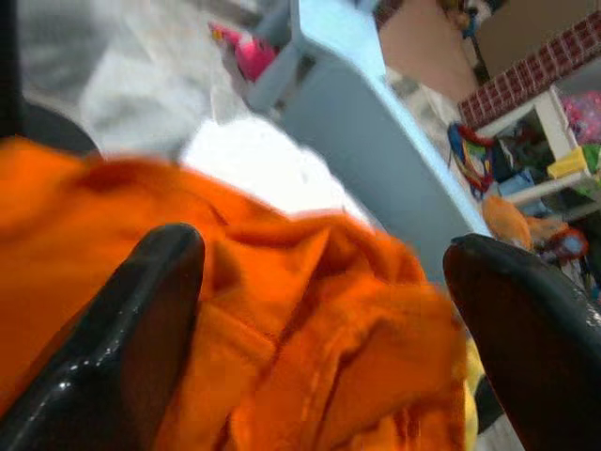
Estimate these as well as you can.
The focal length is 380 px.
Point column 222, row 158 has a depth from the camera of 25.4 centimetres.
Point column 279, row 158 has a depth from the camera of 27.6 centimetres.
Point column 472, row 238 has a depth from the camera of 9.2 centimetres.
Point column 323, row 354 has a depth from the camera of 8.8 centimetres.
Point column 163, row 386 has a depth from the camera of 7.1 centimetres.
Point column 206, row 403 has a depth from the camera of 7.9 centimetres.
